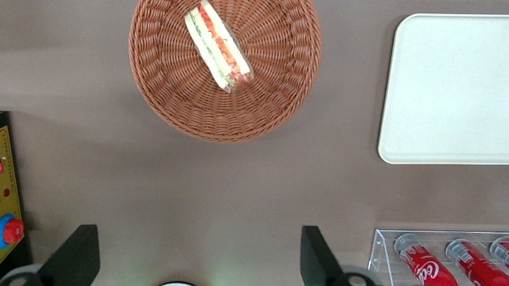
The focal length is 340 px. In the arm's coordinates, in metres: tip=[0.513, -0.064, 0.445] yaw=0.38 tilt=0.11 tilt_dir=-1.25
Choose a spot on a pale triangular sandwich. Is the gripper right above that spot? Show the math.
Pale triangular sandwich: at (218, 46)
Spot straight below the gripper: (221, 80)
Offset right in the picture ≈ -0.001 m
Offset up in the picture ≈ 0.064 m
Picture right, in the arm's axes = (cos(yaw), sin(yaw)) = (cos(0.38), sin(0.38)) = (0.929, 0.371)
Picture up, in the arm's axes = (-sin(yaw), cos(yaw)) = (-0.371, 0.929)
Move = offset right × picture right + offset up × picture up = -0.001 × (0.929, 0.371) + 0.064 × (-0.371, 0.929) = (-0.025, 0.059) m
New position = tip + move = (0.513, -0.064) + (-0.025, 0.059) = (0.488, -0.005) m
Length of the move = √((-0.025)² + 0.059²) = 0.064 m
Lined up (within 0.02 m)? 0.064 ≥ 0.02, so no
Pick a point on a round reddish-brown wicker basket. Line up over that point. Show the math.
Round reddish-brown wicker basket: at (164, 89)
Spot straight below the gripper: (221, 80)
Offset right in the picture ≈ -0.093 m
Offset up in the picture ≈ -0.010 m
Picture right, in the arm's axes = (cos(yaw), sin(yaw)) = (cos(0.38), sin(0.38)) = (0.929, 0.371)
Picture up, in the arm's axes = (-sin(yaw), cos(yaw)) = (-0.371, 0.929)
Move = offset right × picture right + offset up × picture up = -0.093 × (0.929, 0.371) + (-0.010) × (-0.371, 0.929) = (-0.083, -0.044) m
New position = tip + move = (0.513, -0.064) + (-0.083, -0.044) = (0.430, -0.108) m
Length of the move = √((-0.083)² + (-0.044)²) = 0.094 m
Already lined up (within 0.02 m)? 0.094 ≥ 0.02, so no
